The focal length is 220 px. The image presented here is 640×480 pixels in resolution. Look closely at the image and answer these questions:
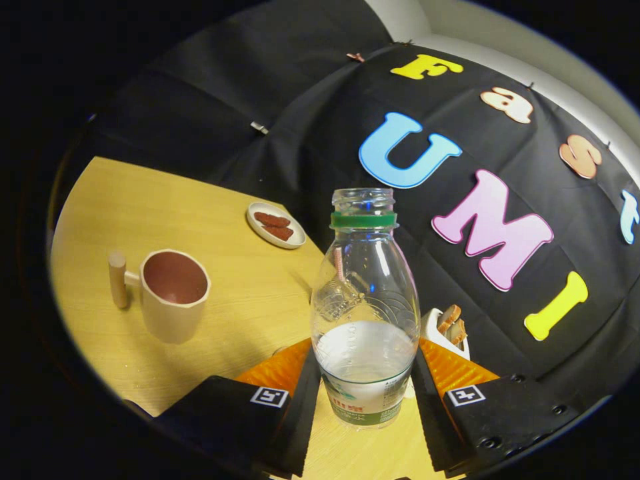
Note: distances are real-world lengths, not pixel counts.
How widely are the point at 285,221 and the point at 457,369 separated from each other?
28.24 inches

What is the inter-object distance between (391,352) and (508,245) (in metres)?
0.667

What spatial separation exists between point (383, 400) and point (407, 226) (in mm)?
633

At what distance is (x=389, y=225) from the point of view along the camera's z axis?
8.7 cm

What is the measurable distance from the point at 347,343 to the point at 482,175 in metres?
0.739

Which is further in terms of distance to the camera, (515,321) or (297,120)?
(297,120)

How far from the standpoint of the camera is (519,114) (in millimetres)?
448

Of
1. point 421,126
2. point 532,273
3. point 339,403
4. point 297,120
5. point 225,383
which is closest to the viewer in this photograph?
point 225,383

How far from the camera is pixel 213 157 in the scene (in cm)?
90.7

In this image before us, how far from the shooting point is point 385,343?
0.083 meters

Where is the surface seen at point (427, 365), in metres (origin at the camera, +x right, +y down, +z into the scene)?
(0.050, 0.073, 0.082)

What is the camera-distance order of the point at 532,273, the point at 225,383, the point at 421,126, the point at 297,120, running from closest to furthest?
the point at 225,383 → the point at 532,273 → the point at 421,126 → the point at 297,120

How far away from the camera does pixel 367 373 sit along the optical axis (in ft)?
0.268

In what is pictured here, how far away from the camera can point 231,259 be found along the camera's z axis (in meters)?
0.447

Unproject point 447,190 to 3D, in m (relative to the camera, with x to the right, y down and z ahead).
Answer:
(0.394, -0.189, 0.594)

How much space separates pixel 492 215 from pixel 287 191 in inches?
31.54

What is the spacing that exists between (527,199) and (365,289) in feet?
2.475

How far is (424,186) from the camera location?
63.1cm

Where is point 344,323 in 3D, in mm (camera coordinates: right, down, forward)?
(9, 41, 87)

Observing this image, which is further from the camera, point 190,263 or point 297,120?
point 297,120

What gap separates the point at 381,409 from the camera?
0.286 ft

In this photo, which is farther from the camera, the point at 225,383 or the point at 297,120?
the point at 297,120

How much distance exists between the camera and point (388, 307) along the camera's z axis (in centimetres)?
8.4
